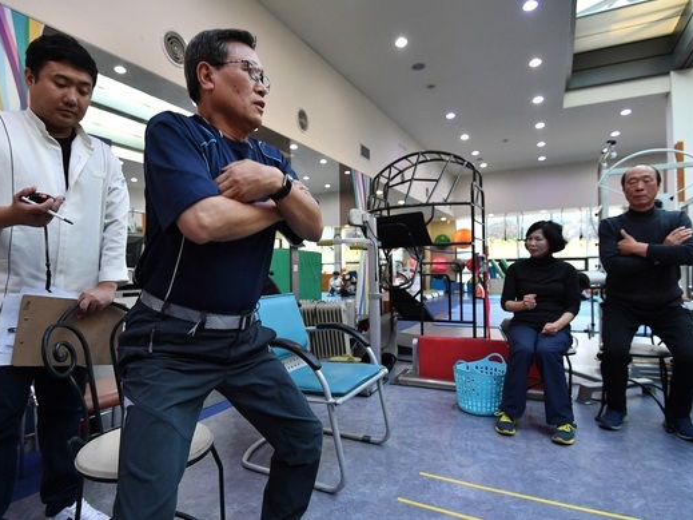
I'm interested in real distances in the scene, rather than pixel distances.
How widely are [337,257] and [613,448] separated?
7.45m

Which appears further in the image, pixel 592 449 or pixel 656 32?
pixel 656 32

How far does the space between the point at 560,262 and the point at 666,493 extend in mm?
1403

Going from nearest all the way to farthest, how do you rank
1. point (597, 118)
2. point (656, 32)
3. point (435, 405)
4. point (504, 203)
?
point (435, 405)
point (656, 32)
point (597, 118)
point (504, 203)

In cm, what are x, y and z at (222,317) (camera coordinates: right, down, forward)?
(-29, 13, 91)

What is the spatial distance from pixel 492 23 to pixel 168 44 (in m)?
4.11

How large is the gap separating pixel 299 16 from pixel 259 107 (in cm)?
463

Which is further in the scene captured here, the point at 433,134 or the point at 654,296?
the point at 433,134

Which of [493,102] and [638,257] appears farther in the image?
[493,102]

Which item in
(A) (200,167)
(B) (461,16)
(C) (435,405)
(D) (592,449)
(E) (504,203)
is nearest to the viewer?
(A) (200,167)

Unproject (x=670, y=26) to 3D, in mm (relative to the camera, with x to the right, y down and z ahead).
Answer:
(4884, -3539, 6494)

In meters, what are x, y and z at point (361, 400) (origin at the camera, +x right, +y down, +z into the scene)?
(0.10, 1.02, 2.98)

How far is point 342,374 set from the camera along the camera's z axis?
210 cm

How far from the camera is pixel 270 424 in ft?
3.33

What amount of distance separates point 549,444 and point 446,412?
64cm

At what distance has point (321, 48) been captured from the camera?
563 cm

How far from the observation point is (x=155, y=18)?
3.26 metres

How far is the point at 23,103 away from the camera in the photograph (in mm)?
2272

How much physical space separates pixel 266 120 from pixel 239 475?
11.8 feet

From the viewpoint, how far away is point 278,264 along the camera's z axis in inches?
159

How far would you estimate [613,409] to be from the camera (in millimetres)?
2535

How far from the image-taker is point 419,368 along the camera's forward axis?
3449mm

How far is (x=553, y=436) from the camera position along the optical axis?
2.33 meters
